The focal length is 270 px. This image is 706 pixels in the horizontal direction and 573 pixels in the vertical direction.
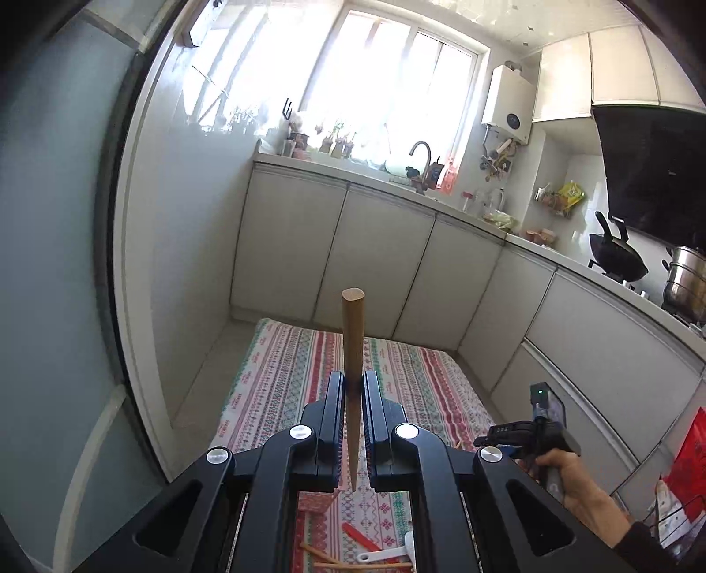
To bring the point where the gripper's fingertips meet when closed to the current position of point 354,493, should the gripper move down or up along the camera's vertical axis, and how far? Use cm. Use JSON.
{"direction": "down", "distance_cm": 24.7}

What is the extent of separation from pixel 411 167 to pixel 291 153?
2.217 feet

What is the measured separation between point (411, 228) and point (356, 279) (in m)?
0.336

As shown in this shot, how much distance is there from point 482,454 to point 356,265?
1.143m

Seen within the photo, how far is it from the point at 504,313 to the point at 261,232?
114.8 cm

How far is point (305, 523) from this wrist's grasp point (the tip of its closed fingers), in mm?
303

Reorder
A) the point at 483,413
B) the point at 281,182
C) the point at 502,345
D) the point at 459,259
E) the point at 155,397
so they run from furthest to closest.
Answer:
the point at 459,259 → the point at 502,345 → the point at 281,182 → the point at 483,413 → the point at 155,397

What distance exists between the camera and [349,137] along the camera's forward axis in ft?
4.745

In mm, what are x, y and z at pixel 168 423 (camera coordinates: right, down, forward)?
(-322, 197, 360)

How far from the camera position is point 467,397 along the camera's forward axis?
0.661m

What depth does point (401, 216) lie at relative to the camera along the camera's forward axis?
1.108 m

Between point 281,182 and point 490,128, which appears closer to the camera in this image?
point 281,182

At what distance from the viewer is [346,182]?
1.023 m

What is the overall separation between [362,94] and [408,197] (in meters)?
1.013

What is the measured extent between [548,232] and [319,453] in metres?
1.877

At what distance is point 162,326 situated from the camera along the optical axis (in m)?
0.539

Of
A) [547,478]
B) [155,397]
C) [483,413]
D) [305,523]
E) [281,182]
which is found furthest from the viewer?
[281,182]

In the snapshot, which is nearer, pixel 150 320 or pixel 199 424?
pixel 150 320

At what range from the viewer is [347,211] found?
42.40 inches

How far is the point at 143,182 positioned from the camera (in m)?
0.189

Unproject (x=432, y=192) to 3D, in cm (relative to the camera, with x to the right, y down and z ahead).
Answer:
(50.9, -76.5, 161.3)

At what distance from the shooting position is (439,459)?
0.065m

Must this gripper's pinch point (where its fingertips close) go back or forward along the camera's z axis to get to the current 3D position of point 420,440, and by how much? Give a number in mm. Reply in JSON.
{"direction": "back", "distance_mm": 58}

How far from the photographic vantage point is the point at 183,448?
58.5 cm

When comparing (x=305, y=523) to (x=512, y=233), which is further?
(x=512, y=233)

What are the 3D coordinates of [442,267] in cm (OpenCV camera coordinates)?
(41.5, -20.0, 122.8)

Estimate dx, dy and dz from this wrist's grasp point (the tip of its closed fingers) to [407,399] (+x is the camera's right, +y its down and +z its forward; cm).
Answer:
(12.2, 17.5, 46.8)
